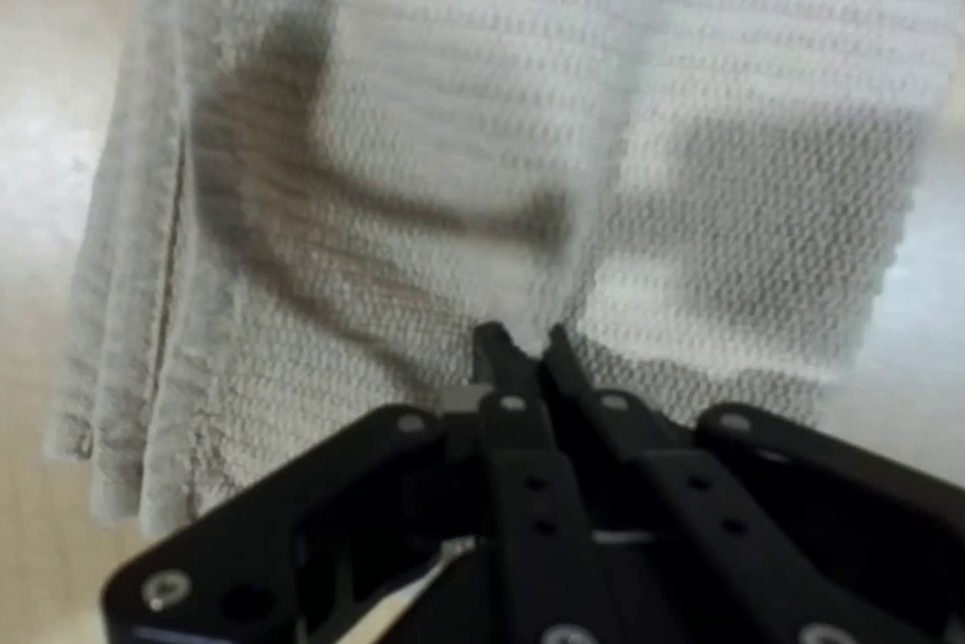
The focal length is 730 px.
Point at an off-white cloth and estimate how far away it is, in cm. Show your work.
Pixel: (453, 136)
Edges: (85, 239), (897, 239)
Apparent span = 897 − 85 = 812 px
Physical span ≈ 18.6 cm
Distance = focal length × physical span ÷ apparent span = 730 × 18.6 ÷ 812 = 16.7 cm
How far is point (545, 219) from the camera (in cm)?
15.6
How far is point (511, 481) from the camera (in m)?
0.098
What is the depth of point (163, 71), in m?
0.166
